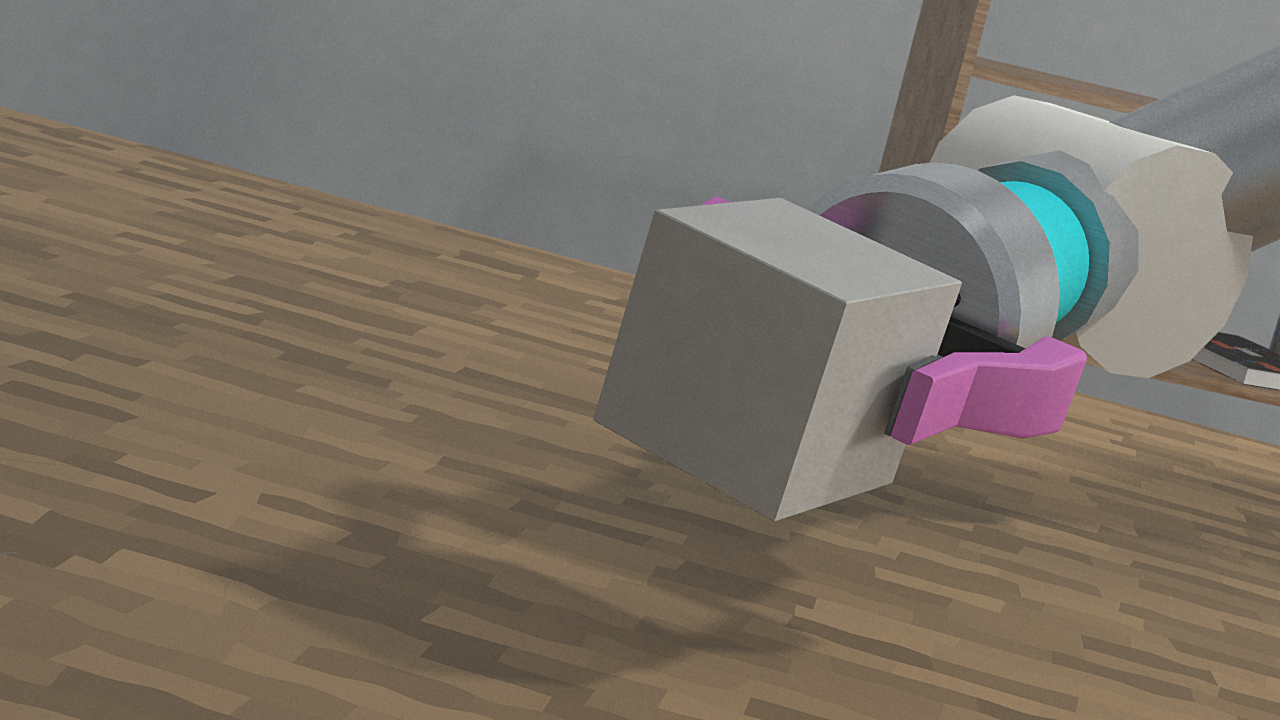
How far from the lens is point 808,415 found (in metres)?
0.50

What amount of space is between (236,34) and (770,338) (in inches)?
143.79

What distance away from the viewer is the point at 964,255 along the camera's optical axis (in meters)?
0.59

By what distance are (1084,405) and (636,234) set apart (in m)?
3.15

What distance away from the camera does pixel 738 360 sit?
0.51 m

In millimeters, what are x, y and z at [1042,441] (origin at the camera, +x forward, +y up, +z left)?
(917, -35, -174)

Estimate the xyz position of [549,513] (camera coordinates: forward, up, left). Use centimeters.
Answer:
(64.4, -4.6, 2.7)

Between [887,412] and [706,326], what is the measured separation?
5.5 cm

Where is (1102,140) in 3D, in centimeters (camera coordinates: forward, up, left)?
(72.7, 7.5, -15.8)

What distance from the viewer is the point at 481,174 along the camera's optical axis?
410.8cm

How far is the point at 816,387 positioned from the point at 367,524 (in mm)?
156

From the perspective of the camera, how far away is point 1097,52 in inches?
162.79

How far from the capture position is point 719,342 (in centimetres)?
51.2

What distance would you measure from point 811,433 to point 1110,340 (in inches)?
9.87

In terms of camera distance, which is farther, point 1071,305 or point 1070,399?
point 1071,305

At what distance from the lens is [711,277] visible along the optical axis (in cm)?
51.1

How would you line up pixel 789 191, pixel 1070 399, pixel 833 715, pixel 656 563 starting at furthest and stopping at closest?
pixel 789 191 > pixel 656 563 > pixel 1070 399 > pixel 833 715

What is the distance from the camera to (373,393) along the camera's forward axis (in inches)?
28.87

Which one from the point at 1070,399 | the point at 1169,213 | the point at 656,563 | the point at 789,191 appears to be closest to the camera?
the point at 1070,399

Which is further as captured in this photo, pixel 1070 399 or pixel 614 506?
pixel 614 506

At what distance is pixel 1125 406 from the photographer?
1.04 m

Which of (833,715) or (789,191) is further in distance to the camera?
(789,191)

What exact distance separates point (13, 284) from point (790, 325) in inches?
14.66
